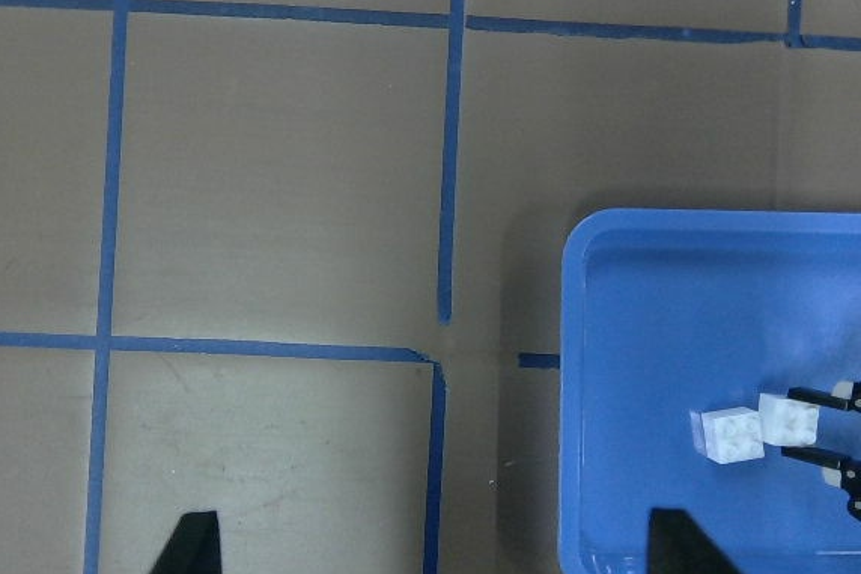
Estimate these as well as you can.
The way the small white studded plastic brick near <789, 421> must go, vertically in the frame, to land at the shallow blue plastic tray near <699, 309> is up.
For it to be horizontally centred in the picture, the shallow blue plastic tray near <699, 309> would have to travel to the left.
